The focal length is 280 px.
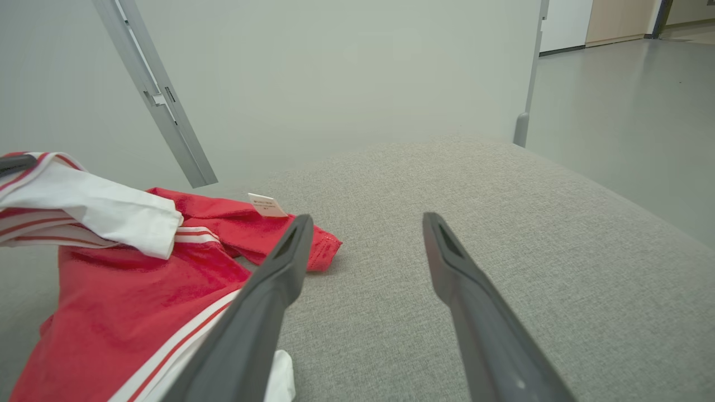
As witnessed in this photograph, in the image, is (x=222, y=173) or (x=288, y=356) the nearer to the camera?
(x=288, y=356)

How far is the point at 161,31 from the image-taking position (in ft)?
1.91

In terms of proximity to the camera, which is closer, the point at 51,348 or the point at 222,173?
the point at 51,348

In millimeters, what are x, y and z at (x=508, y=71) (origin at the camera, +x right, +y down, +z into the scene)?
(445, -382, 801)

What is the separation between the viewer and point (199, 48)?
61.4cm

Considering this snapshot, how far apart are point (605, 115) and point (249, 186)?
2069 mm

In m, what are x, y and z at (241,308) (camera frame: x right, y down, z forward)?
(-0.028, 0.026, 0.067)

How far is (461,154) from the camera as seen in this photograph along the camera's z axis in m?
0.41

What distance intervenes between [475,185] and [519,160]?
0.345 ft

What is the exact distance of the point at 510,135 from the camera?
0.91 m

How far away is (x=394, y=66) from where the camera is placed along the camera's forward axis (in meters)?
0.73

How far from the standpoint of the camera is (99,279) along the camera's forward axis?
0.704 feet

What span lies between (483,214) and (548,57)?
11.323 feet

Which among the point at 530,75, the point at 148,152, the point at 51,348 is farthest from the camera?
the point at 530,75

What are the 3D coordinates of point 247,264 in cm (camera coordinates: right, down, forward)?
(-10.2, 6.0, 25.8)

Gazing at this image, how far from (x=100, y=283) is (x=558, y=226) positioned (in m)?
0.40

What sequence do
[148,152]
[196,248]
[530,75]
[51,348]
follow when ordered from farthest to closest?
[530,75]
[148,152]
[196,248]
[51,348]

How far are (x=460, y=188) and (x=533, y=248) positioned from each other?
10.9 centimetres

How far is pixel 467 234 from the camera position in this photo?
0.27 meters

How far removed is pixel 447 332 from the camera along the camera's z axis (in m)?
0.20

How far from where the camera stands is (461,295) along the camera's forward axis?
0.252 feet

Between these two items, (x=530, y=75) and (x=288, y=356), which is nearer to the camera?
(x=288, y=356)

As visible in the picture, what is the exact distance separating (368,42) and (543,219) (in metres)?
0.60
